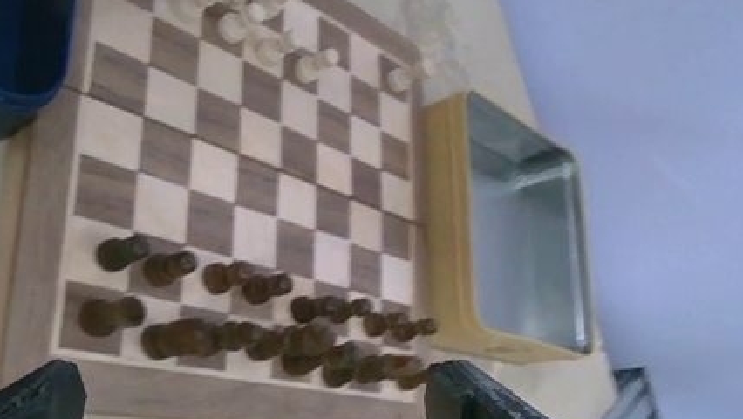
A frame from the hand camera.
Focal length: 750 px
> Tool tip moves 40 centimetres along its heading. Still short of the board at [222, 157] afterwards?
Nope
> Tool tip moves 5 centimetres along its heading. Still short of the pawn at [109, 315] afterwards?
Yep
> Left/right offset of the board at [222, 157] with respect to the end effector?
Close to 3.5 centimetres to the left.
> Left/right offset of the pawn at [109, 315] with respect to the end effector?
Approximately 7.5 centimetres to the left.
